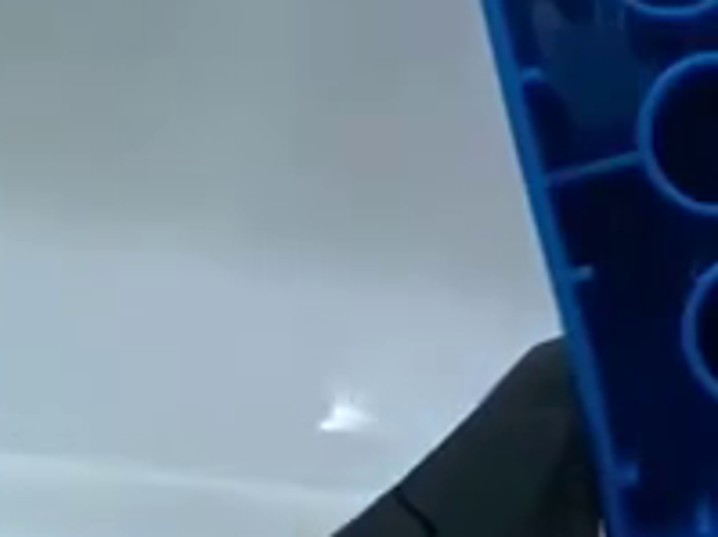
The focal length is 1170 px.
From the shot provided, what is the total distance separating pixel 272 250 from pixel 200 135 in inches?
0.77

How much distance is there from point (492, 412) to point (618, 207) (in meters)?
0.018

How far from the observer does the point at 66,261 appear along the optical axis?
0.176m

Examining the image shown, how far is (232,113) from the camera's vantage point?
17.8 centimetres

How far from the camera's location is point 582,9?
0.283 ft

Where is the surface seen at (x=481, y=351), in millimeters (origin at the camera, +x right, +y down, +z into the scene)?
(20, 13, 186)

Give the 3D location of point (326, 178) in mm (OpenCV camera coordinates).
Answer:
(-4, -14, 181)

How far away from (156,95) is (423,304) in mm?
49

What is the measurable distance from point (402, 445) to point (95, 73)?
7.0 cm

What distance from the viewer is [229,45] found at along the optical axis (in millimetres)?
177

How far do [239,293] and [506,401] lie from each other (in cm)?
9.2

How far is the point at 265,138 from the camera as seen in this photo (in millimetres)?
179

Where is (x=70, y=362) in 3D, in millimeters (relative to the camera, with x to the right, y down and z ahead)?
(-38, 13, 176)

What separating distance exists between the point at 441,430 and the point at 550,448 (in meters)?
0.104

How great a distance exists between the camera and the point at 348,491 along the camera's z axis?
0.603 feet

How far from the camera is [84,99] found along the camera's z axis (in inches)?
6.88

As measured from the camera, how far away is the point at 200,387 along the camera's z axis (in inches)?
7.06

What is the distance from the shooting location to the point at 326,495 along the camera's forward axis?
18.3 centimetres
